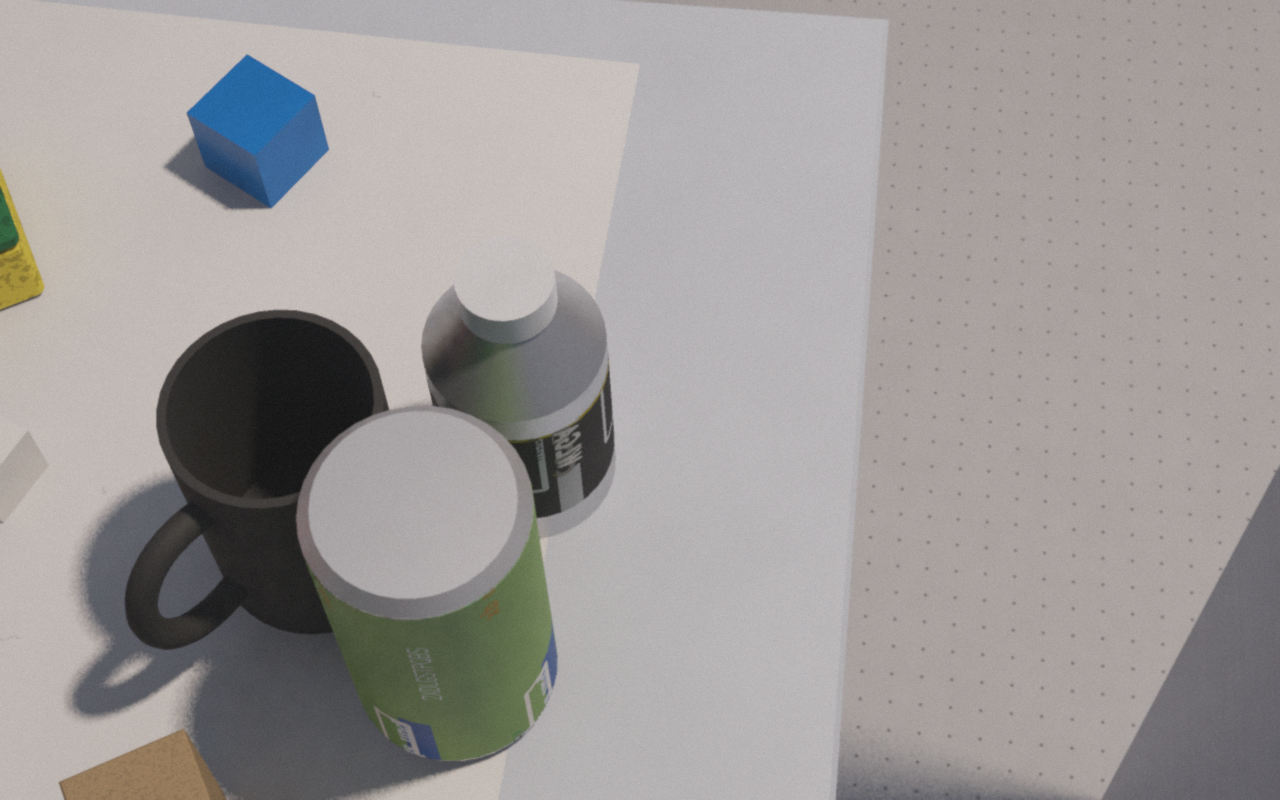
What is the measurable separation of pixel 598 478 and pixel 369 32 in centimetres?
23.0

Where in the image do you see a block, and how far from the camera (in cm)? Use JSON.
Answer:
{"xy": [258, 130], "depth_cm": 73.9}

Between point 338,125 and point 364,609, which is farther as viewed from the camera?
point 338,125

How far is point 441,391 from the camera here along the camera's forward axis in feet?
2.055

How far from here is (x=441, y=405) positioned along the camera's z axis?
0.635 m

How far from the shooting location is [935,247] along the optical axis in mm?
1844

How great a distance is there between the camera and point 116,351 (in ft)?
2.406

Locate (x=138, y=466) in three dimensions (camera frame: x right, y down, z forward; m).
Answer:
(-0.175, 0.023, 0.710)

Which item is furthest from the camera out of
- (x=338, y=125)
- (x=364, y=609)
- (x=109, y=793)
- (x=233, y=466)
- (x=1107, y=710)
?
(x=1107, y=710)

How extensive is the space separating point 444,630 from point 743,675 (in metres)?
0.140

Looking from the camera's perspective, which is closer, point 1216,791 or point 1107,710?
point 1216,791

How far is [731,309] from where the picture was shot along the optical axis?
73.6cm

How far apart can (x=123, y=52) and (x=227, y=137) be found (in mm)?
93

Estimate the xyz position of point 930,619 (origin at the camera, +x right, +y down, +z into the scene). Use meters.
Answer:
(0.237, 0.179, 1.665)

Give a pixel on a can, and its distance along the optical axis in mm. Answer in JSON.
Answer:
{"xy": [432, 579], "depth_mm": 552}

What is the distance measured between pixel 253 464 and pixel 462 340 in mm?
116

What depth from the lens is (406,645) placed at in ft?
1.861

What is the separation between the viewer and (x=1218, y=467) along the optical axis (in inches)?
68.01

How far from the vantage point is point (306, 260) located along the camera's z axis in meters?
0.751
